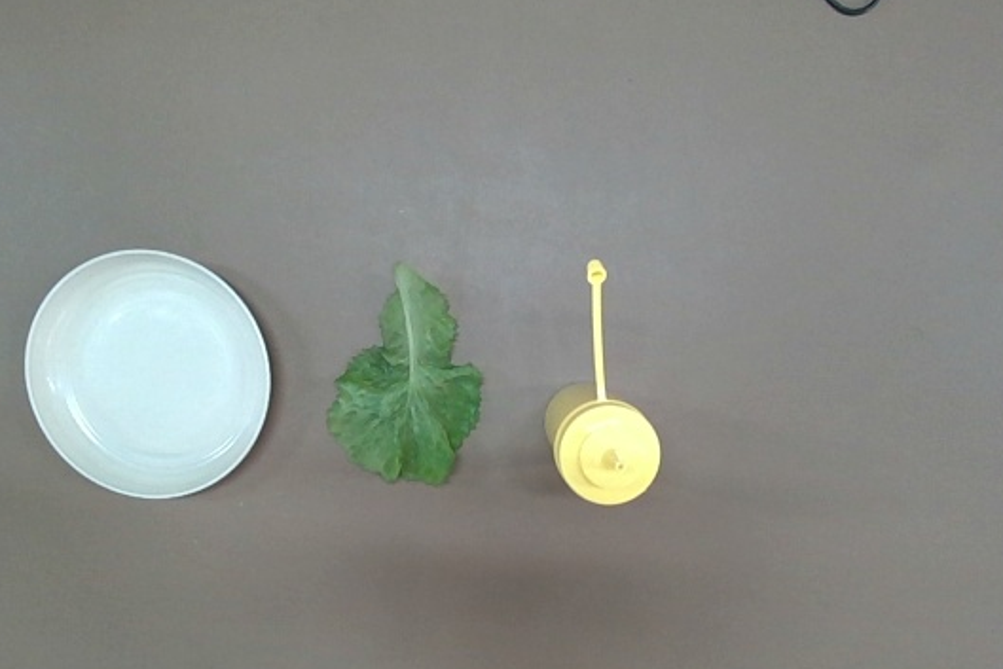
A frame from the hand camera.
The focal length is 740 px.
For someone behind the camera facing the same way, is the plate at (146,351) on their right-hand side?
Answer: No.
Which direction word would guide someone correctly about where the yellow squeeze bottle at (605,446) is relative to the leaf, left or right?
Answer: Right.
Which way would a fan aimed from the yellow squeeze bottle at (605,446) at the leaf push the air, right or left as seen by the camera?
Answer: Left.
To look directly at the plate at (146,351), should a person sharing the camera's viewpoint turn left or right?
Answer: Left.
